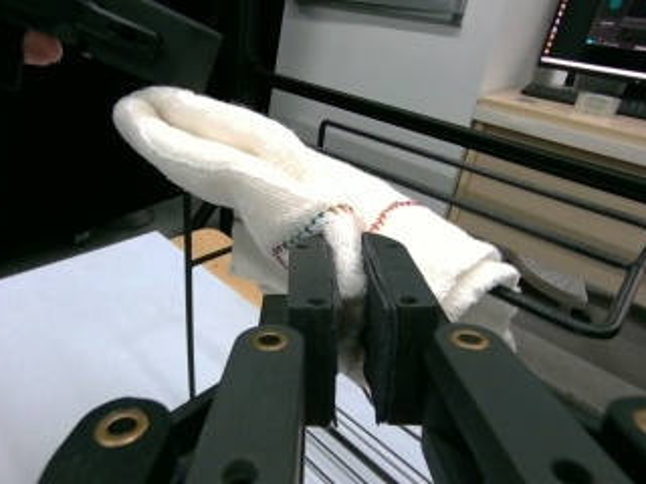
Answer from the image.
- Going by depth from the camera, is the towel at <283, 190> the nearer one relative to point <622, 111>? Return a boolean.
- True
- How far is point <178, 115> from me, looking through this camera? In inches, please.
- I'd say 5.7in.
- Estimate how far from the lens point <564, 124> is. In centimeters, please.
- Estimated at 117.1cm.
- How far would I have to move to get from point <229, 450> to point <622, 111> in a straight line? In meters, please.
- It comes to 1.536m.
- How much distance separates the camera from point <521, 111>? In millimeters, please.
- 1225mm, roughly.
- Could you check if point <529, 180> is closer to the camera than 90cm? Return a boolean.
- False
